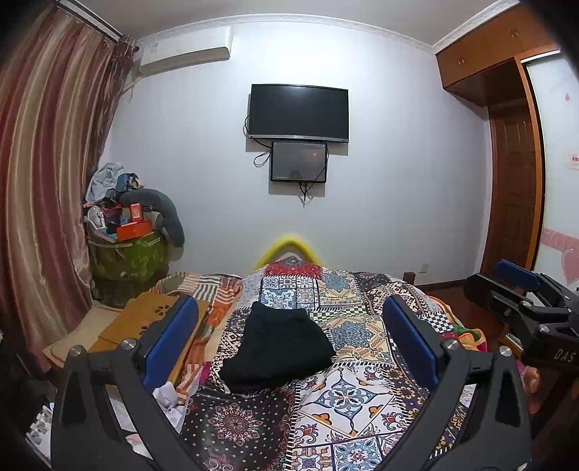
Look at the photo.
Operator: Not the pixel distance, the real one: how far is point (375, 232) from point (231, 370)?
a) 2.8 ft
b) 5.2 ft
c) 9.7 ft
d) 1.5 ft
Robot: b)
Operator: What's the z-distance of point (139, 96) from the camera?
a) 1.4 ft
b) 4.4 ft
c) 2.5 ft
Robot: b)
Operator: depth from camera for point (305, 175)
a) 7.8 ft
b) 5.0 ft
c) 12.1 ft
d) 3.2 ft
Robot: b)
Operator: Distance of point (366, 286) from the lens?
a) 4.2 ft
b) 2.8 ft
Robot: b)
